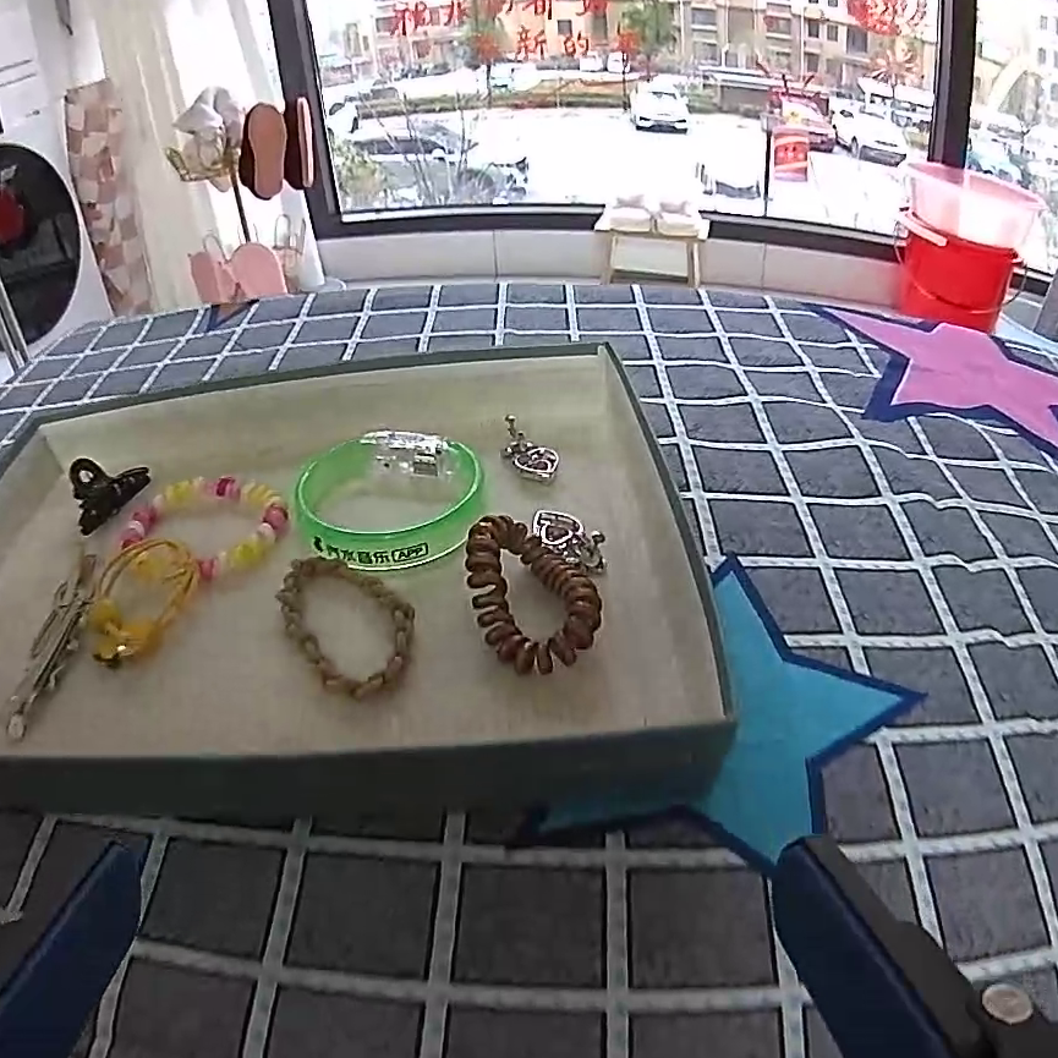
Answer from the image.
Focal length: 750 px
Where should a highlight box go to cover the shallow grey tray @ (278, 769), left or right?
left
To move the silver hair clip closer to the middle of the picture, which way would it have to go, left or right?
right
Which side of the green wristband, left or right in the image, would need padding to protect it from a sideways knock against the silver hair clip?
left
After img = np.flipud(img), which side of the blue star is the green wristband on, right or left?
left
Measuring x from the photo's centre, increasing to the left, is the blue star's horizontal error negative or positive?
negative
